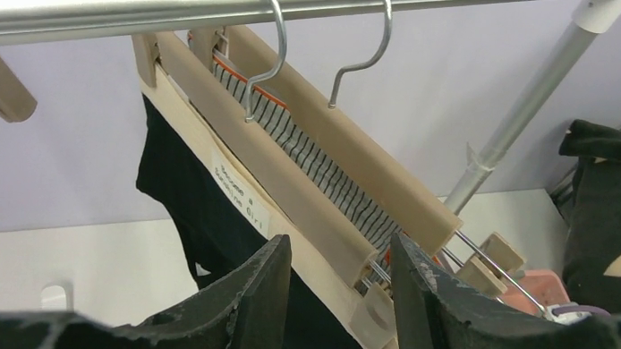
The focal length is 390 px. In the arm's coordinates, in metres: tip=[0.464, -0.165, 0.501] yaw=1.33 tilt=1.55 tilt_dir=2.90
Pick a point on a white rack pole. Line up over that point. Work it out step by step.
White rack pole: at (19, 10)
Spot straight below the gripper: (316, 304)
Error right in the image ≈ -0.108 m
Error up in the image ≈ 0.036 m
Image right, in the arm's axes = (cos(yaw), sin(yaw)) = (cos(1.33), sin(1.33)) = (0.238, 0.971)
Image up, in the arm's axes = (-sin(yaw), cos(yaw)) = (-0.971, 0.238)
Move = error right × image right + error up × image up = -0.108 × (0.238, 0.971) + 0.036 × (-0.971, 0.238) = (-0.061, -0.096) m
Goal = tip + move = (0.464, -0.165) + (-0.061, -0.096) = (0.403, -0.261) m
Distance to move = √((-0.061)² + (-0.096)²) = 0.114 m
Lined up before moving (within 0.02 m)? 0.114 ≥ 0.02, so no
